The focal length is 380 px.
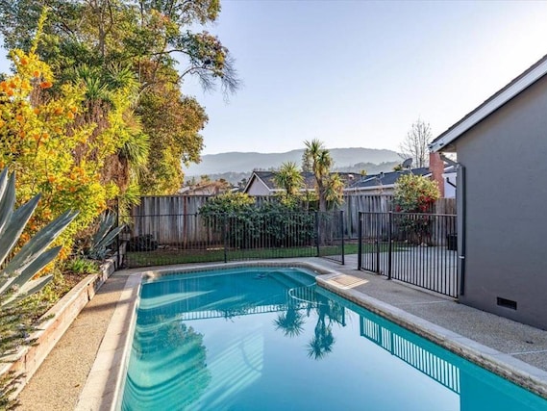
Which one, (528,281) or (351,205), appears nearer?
(528,281)

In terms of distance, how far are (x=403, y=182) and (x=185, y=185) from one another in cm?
3764

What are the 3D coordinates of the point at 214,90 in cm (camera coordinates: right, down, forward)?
(-255, -497, 1659)

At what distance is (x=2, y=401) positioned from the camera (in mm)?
2206

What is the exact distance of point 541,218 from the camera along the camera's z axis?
5464 mm

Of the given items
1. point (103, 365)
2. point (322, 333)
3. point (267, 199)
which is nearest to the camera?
point (103, 365)

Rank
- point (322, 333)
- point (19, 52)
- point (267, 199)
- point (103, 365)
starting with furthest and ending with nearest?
1. point (267, 199)
2. point (322, 333)
3. point (19, 52)
4. point (103, 365)

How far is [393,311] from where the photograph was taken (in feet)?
21.5

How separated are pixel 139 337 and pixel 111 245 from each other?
20.5 ft

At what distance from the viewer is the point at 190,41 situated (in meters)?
15.0

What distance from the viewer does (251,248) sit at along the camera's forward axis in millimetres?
14287

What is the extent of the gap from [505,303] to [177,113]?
512 inches

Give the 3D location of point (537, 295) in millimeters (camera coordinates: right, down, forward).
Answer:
(3757, 1285, 5495)

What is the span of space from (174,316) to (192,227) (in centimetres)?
704

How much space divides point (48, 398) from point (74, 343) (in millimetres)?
1610

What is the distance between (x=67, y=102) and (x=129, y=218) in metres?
7.17

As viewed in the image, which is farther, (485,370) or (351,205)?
(351,205)

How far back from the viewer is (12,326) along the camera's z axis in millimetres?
2567

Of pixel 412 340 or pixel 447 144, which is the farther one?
pixel 447 144

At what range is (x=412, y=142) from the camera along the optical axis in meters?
39.8

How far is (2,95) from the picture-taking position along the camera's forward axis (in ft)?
17.6

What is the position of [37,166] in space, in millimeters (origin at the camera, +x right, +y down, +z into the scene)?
(-3284, -547, 5267)

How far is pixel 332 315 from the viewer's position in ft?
25.6
